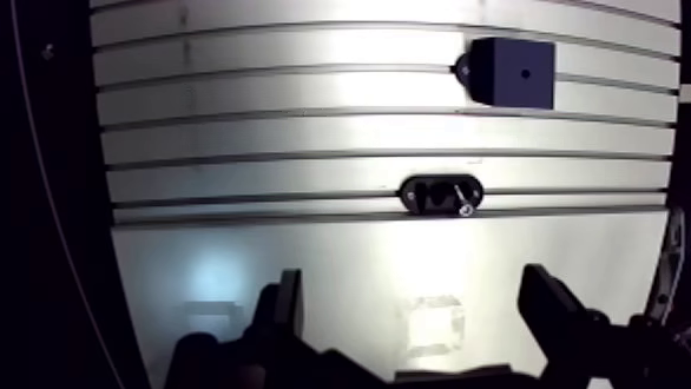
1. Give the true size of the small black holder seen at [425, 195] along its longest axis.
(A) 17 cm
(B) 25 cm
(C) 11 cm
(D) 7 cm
(C)
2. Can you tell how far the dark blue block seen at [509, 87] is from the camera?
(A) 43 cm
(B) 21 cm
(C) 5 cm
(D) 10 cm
(A)
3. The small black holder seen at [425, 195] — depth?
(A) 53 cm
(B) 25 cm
(A)
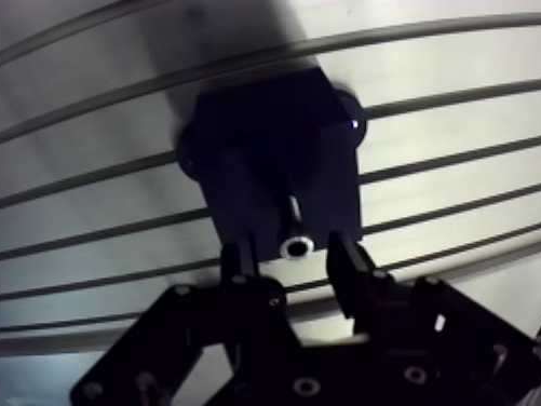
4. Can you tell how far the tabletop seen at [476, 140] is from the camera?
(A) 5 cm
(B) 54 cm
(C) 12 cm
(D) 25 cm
(D)
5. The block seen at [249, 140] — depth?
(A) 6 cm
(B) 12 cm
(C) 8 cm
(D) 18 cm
(D)
